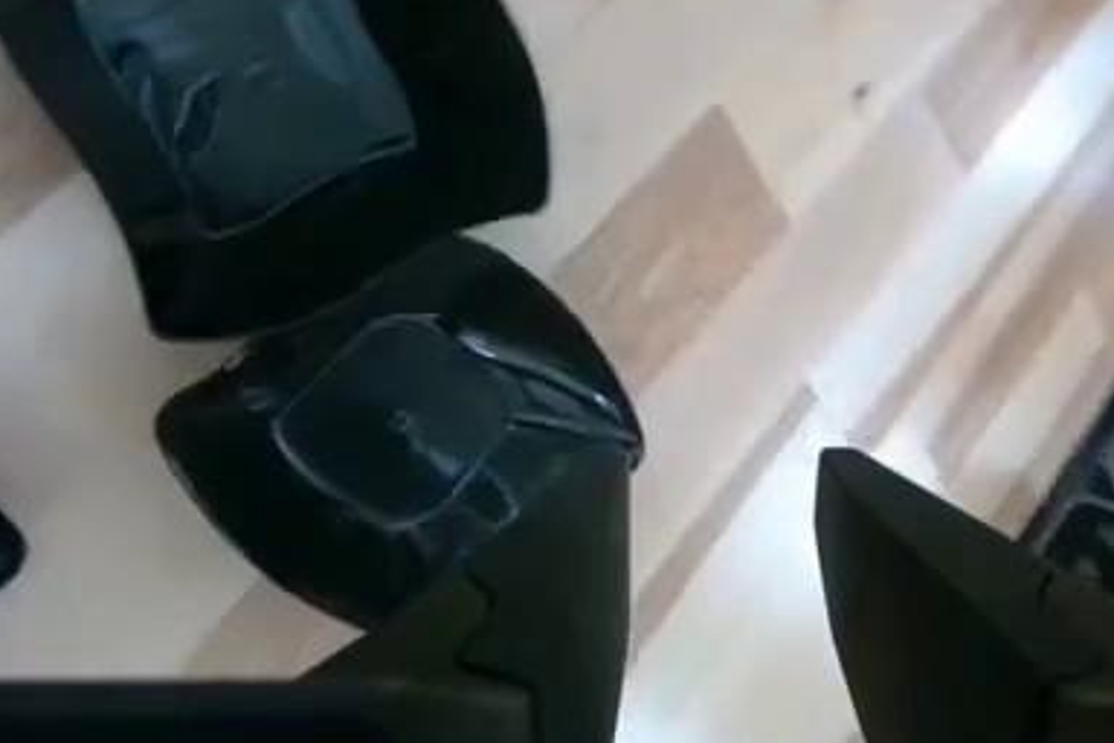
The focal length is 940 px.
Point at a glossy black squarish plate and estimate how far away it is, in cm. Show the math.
Position in the image: (390, 428)
Edges: (231, 536), (575, 321)
Size in the image = sqrt((575 - 231)^2 + (536 - 321)^2) = 406 px
Actual size ≈ 8.7 cm
Distance from the camera = focal length * actual size / size in the image = 940 * 8.7 / 406 = 20.1 cm
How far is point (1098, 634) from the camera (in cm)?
6.4
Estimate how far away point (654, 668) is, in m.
0.282
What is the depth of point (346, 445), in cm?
19.9
